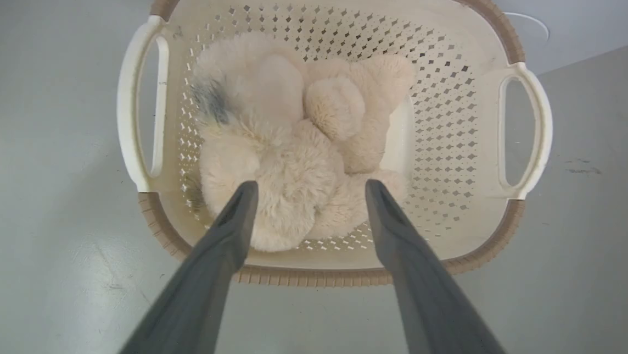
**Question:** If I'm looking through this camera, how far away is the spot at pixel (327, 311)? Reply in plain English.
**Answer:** Looks like 356 mm.

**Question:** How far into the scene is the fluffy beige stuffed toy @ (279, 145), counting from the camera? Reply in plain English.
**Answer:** Around 156 mm.

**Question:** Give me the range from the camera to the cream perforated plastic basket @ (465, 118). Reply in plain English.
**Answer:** Looks like 273 mm.

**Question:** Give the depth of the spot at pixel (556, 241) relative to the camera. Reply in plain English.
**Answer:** Looks like 409 mm.

